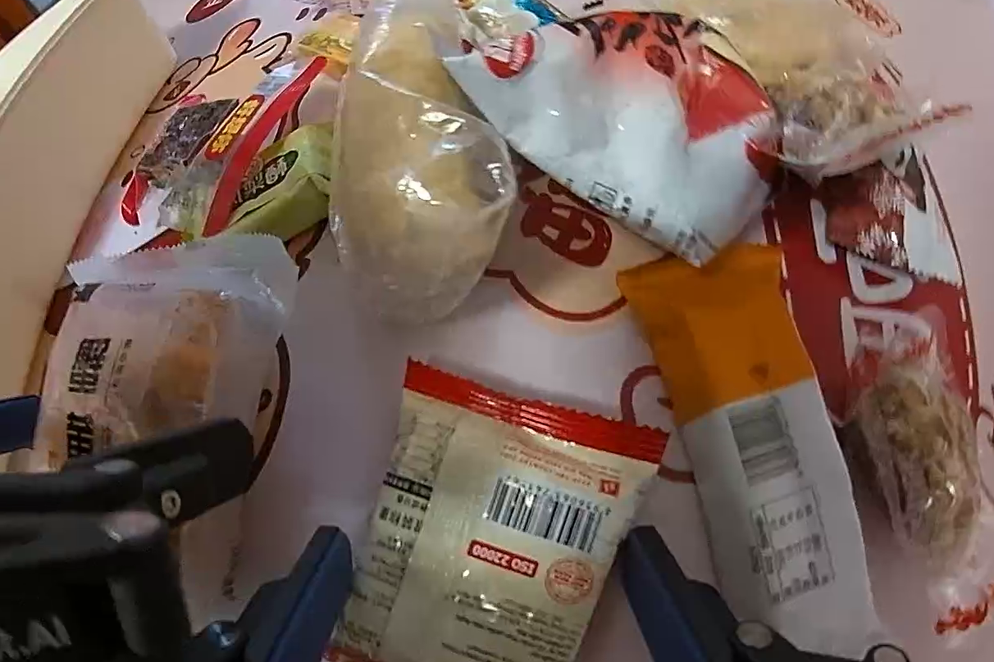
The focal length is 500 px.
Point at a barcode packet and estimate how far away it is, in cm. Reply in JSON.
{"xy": [504, 510], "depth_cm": 11.2}
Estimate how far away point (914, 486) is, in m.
0.088
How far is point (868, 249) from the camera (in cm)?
12.0
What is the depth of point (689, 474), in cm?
12.2
